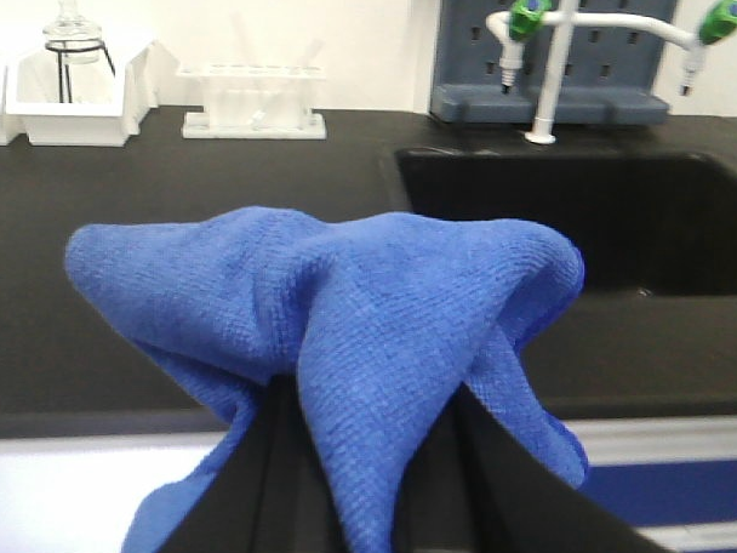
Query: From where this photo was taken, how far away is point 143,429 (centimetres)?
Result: 45.7 cm from the camera.
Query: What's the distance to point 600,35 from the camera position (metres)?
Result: I'd estimate 1.024 m.
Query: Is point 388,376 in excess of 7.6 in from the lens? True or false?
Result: False
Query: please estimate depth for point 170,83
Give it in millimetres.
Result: Estimated at 1032 mm.
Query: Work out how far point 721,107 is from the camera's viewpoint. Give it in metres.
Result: Close to 1.132 m.
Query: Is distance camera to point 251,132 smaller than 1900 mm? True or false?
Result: True
